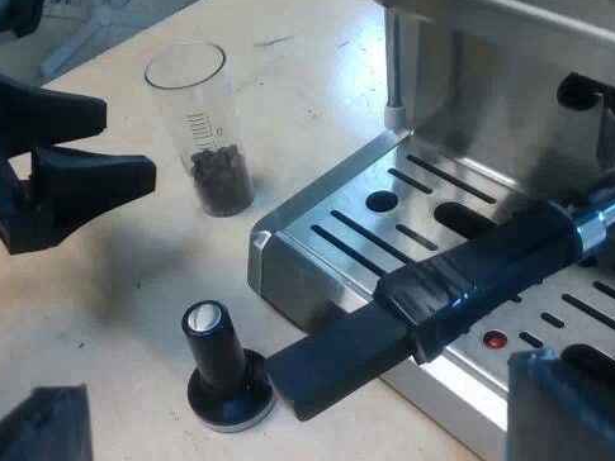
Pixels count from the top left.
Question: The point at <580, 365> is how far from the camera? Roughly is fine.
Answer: 0.35 m

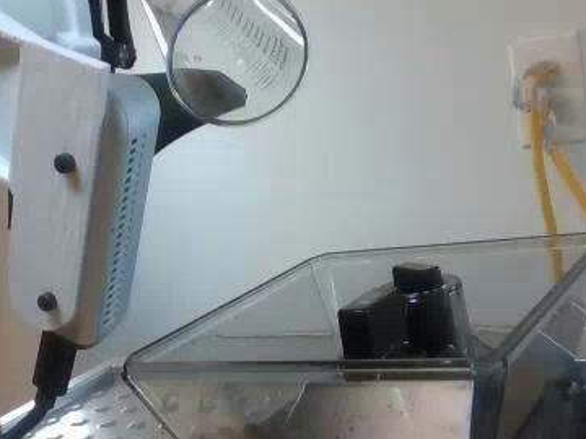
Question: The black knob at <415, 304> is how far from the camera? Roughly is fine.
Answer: 0.40 m

